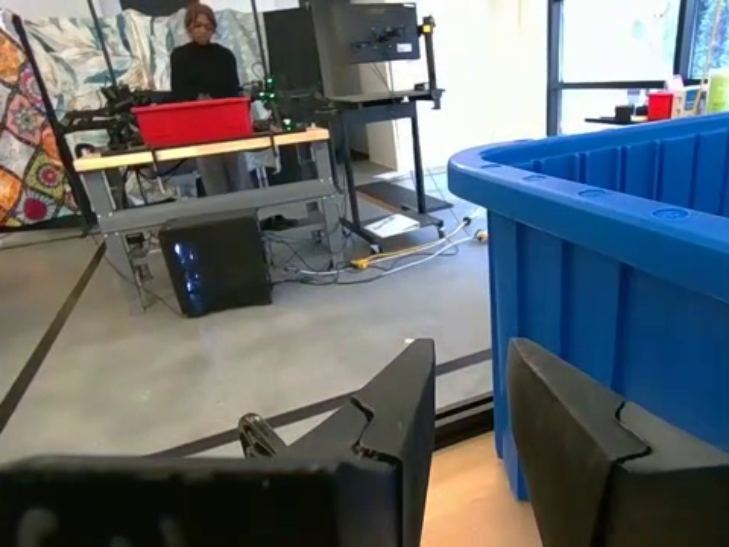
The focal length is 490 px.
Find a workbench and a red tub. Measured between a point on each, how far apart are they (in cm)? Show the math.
Workbench: pixel (208, 149), depth ≈ 239.4 cm
Red tub: pixel (190, 117), depth ≈ 239.9 cm
Difference across the image ≈ 18.5 cm
Depth difference = 239.9 − 239.4 = 0.5 cm
Distance = √(difference across the image² + depth difference²) = √(18.5² + 0.5²) = 18.5 cm
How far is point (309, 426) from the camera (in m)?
1.657
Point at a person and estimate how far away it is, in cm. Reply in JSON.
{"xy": [207, 44], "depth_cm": 283.8}
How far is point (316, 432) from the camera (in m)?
0.065
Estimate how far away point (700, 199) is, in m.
0.350
